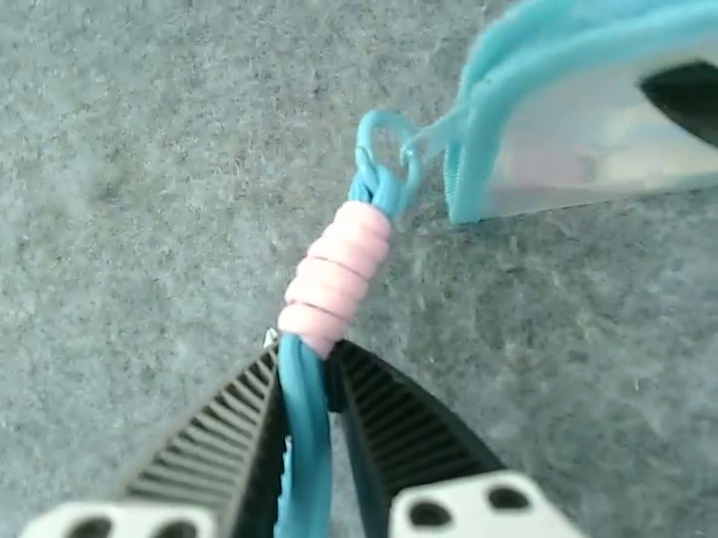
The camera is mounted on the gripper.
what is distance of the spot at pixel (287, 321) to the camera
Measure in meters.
0.122 meters
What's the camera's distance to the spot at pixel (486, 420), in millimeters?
183 millimeters
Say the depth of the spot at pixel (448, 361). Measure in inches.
7.4 inches
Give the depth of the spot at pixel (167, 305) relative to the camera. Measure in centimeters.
20.9 centimeters
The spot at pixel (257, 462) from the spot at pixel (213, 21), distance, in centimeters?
20.0 centimeters
